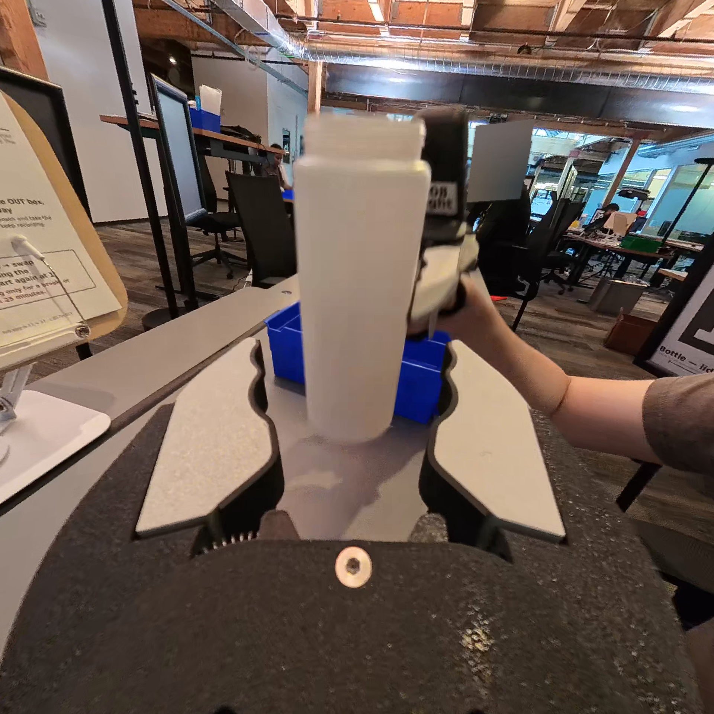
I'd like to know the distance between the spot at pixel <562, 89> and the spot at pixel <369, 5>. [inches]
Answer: 122.2 inches.
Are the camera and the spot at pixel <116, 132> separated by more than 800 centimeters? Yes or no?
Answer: No.
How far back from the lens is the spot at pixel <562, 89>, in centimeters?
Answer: 452.3 centimeters.
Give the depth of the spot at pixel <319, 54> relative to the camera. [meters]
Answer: 4.806 meters.
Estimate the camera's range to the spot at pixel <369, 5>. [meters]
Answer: 4.305 meters.
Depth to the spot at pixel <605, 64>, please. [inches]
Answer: 160.2 inches.
